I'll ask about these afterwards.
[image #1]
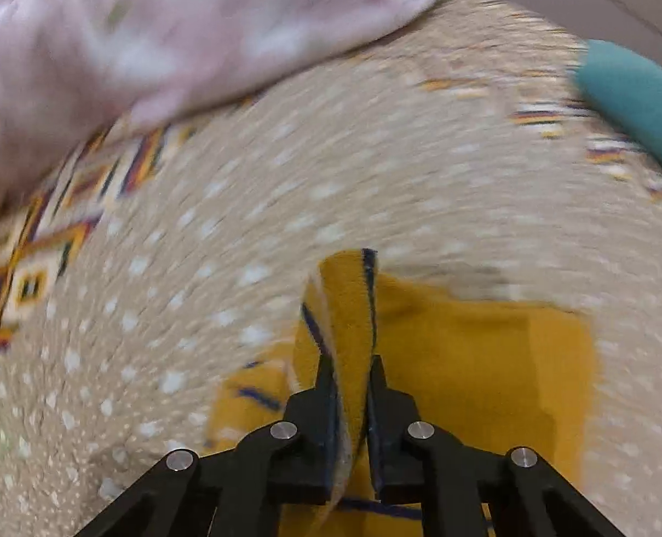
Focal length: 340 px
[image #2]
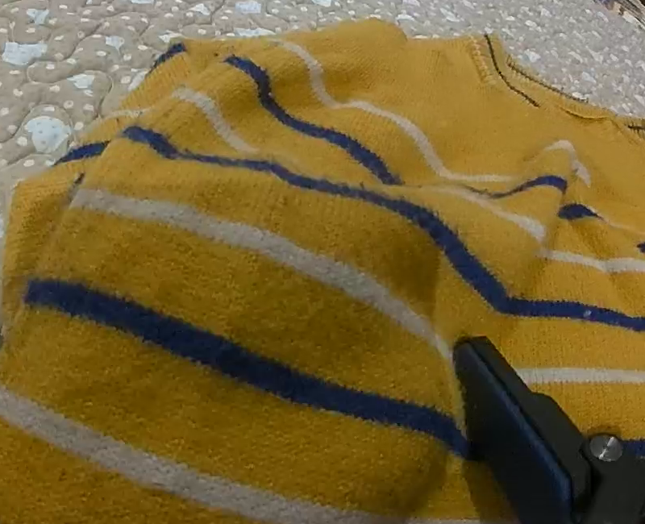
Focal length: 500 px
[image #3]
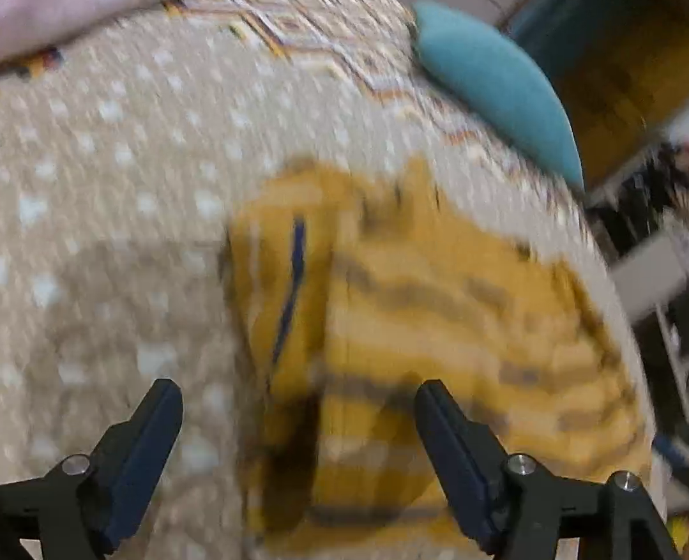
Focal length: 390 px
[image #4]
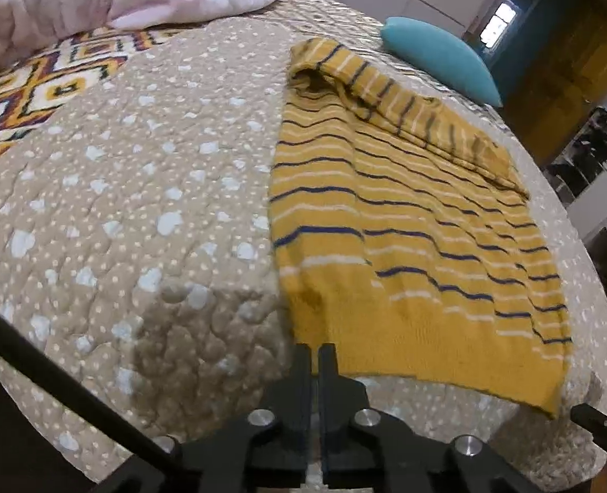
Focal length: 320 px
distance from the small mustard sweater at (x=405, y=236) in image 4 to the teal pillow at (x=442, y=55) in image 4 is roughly 803mm
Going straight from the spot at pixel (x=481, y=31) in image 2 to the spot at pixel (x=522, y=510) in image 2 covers 277mm.
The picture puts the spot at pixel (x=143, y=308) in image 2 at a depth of 76mm.
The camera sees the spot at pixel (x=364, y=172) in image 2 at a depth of 126mm.
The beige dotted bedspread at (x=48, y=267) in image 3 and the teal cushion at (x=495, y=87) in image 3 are 663mm apart.
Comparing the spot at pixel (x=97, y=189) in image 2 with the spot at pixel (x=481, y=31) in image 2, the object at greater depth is the spot at pixel (x=481, y=31) in image 2.
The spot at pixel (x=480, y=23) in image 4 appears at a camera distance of 1636mm.
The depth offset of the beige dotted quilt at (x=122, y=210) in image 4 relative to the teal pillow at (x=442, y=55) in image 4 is -573mm.
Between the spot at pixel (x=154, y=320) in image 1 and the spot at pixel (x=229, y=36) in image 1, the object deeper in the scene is the spot at pixel (x=229, y=36) in image 1.
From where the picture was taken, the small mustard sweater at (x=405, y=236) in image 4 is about 239mm away.
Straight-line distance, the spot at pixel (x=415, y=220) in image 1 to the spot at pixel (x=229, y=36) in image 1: 289mm.
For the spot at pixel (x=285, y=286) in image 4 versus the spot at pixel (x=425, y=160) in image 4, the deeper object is the spot at pixel (x=425, y=160) in image 4.
